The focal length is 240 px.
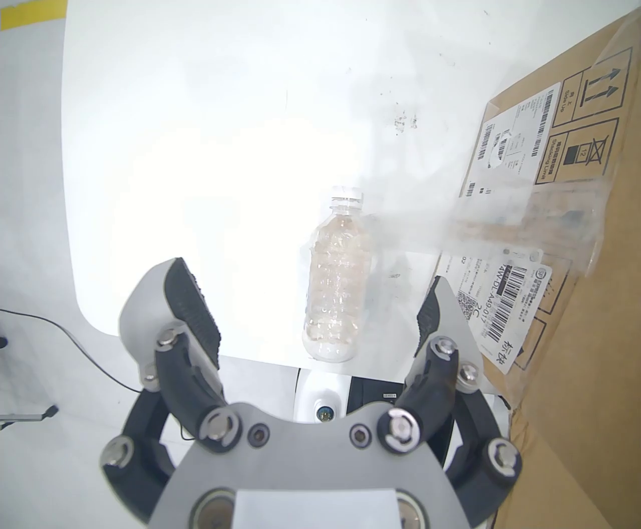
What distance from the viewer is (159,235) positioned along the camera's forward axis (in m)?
0.29

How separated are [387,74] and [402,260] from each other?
7.69 inches

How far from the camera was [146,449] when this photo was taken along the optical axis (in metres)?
0.07

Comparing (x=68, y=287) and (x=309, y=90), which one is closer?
(x=309, y=90)

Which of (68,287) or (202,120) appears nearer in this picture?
(202,120)

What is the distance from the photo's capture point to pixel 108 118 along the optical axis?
0.26 m

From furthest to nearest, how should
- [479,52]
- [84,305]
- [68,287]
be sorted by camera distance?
[68,287]
[84,305]
[479,52]

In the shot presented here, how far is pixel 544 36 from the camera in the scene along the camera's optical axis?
0.688 feet

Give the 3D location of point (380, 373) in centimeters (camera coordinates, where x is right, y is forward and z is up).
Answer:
(9.5, 32.2, -14.5)

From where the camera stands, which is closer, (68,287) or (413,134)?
(413,134)

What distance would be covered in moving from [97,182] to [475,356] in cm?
40.8

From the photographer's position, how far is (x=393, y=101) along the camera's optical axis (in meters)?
0.24

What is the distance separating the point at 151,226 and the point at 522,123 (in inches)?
15.21

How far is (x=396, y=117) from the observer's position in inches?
9.54

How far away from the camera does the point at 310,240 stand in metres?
0.28

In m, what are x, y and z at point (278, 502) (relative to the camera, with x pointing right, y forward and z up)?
(-0.007, 0.046, -0.048)

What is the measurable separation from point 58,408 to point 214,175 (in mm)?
1841

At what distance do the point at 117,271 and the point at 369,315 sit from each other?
33.9 centimetres

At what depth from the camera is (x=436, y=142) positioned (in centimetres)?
24.5

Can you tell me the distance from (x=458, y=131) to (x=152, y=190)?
1.150 ft

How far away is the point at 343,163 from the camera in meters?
0.26

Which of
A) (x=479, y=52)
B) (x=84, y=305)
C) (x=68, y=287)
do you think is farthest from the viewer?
(x=68, y=287)

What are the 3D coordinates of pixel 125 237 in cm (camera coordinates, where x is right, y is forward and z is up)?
(-23.9, 29.8, 3.8)
